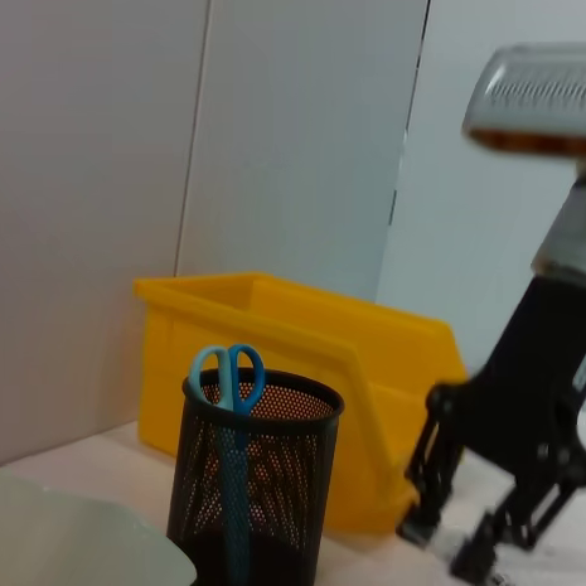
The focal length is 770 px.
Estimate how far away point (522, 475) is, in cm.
33.7
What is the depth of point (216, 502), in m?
0.367
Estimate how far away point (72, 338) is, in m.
0.528
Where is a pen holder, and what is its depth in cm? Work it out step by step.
Pixel: (252, 485)
Endpoints: (176, 460), (330, 476)
Size in the image = √((330 − 176)² + (476 − 460)²) = 155 px
Actual size ≈ 7.7 cm
Distance = focal length × actual size / size in the image = 770 × 7.7 / 155 = 38.3 cm
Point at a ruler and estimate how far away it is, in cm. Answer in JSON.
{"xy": [568, 563], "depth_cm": 49.0}
